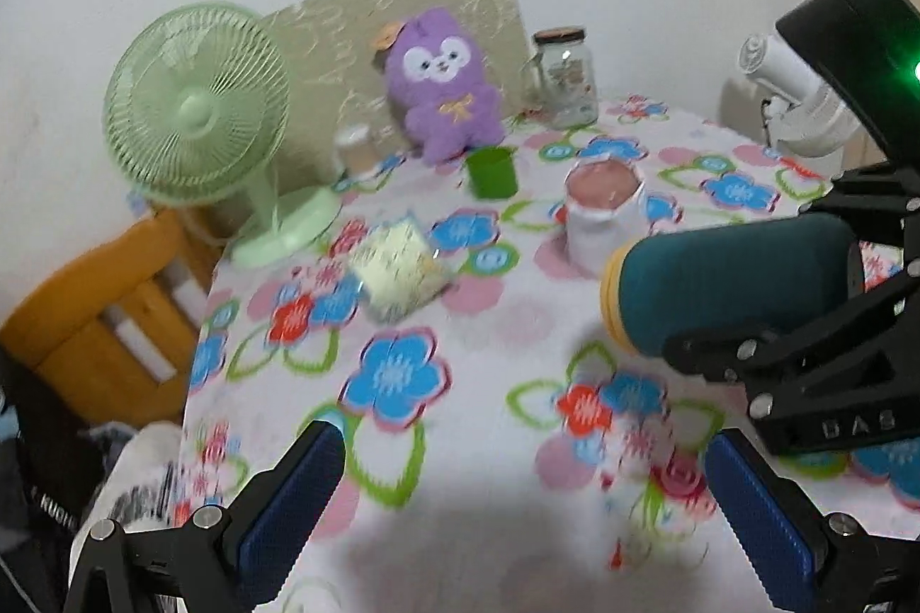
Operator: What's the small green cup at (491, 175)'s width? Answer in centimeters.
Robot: 4.8 centimeters
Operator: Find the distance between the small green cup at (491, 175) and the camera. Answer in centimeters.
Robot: 43.9 centimeters
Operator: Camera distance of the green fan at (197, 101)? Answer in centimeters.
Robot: 29.4 centimeters
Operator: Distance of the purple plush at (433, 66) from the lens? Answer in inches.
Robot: 19.9 inches
